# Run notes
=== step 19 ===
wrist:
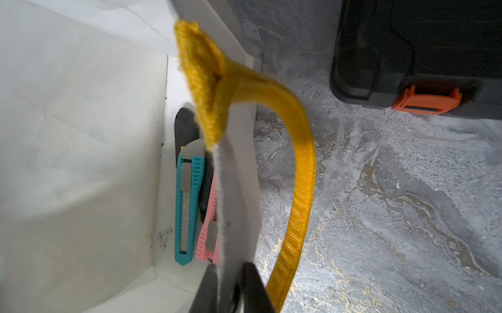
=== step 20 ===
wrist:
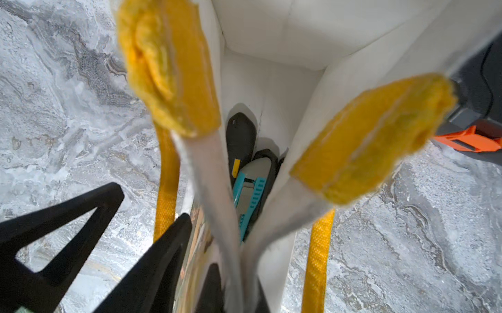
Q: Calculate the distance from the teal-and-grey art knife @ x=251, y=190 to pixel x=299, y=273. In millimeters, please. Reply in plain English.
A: They're about 120 mm apart.
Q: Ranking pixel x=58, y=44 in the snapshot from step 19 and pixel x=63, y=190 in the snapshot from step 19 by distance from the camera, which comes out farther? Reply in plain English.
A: Pixel x=63, y=190 in the snapshot from step 19, it's more distant.
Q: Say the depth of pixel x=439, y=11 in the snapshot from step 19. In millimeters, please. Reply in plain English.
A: Roughly 180 mm.
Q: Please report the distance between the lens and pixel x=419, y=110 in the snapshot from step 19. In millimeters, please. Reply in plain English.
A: The camera is 209 mm from pixel x=419, y=110 in the snapshot from step 19.
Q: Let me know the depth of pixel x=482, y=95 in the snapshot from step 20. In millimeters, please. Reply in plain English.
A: I'd say 225 mm.
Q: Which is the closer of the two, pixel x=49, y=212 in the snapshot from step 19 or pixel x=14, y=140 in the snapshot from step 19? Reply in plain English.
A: It's pixel x=14, y=140 in the snapshot from step 19.
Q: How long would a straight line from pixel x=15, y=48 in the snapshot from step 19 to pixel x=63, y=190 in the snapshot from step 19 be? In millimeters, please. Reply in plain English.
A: The distance is about 140 mm.
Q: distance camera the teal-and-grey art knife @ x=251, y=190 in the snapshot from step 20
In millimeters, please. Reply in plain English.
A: Approximately 268 mm.
